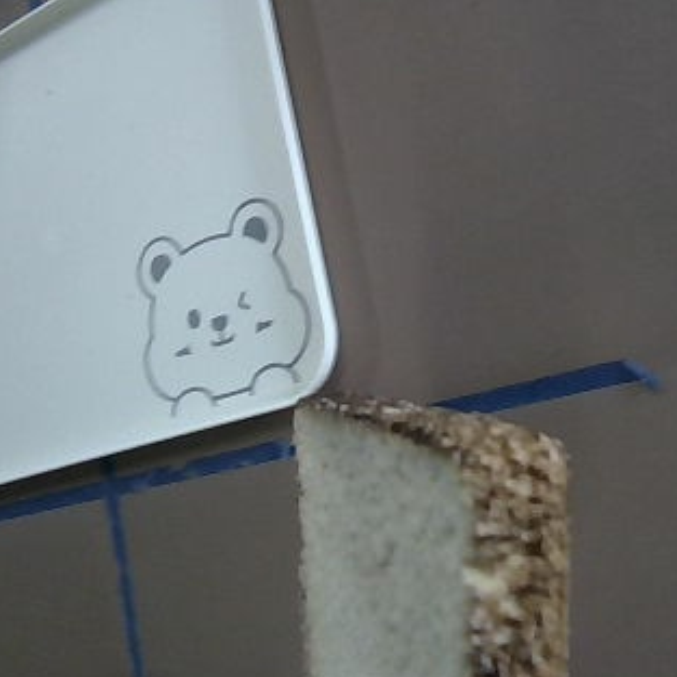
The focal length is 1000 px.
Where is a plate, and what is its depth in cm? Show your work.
Location: (83, 247)
Opposite edges: (23, 17), (115, 451)
Span in pixels = √((115 − 23)² + (451 − 17)²) = 444 px
Real span ≈ 27.2 cm
Depth = focal length × real span / span in pixels = 1000 × 27.2 / 444 = 61.3 cm
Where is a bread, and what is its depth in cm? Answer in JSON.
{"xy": [433, 507], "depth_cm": 12.8}
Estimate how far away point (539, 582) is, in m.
0.122
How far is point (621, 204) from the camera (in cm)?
41.6
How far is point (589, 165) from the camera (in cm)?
42.4
